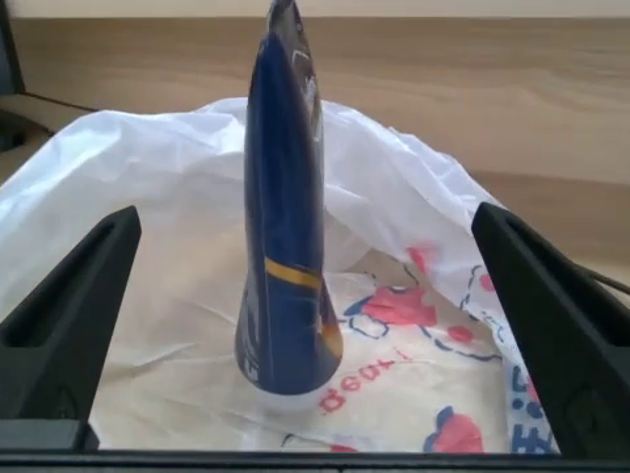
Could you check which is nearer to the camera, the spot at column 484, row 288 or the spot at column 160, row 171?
It's the spot at column 160, row 171.
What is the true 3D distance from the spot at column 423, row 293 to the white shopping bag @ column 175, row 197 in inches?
That's roughly 6.9in.
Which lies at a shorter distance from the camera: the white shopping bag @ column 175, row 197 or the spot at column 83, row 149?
That would be the spot at column 83, row 149.
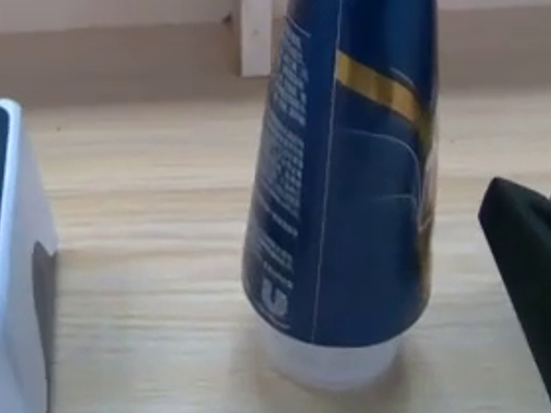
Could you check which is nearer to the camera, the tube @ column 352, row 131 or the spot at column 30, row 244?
It's the tube @ column 352, row 131.
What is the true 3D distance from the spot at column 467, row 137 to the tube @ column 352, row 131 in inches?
That's roughly 8.7in.
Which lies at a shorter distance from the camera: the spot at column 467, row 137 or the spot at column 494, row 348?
That would be the spot at column 494, row 348.
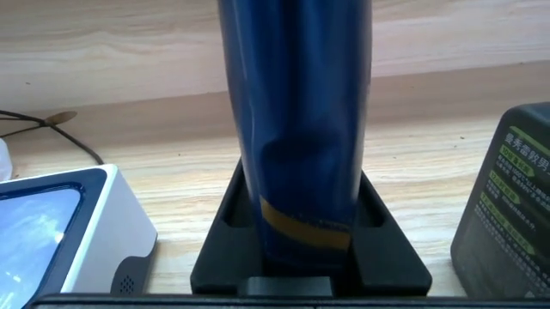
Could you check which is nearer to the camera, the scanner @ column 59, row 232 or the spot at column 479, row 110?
It's the scanner @ column 59, row 232.
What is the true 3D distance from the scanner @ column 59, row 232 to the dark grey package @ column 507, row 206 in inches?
That's roughly 7.7in.
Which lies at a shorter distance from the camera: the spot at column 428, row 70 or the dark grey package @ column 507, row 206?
That would be the dark grey package @ column 507, row 206.
